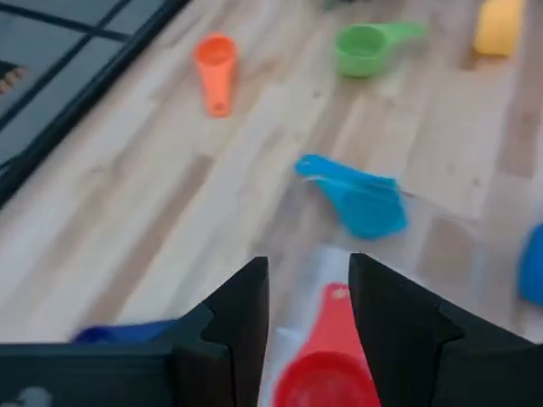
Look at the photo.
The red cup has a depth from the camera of 32 centimetres.
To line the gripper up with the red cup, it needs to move 4 centimetres to the right.
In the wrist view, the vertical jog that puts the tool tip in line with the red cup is 19 centimetres down.
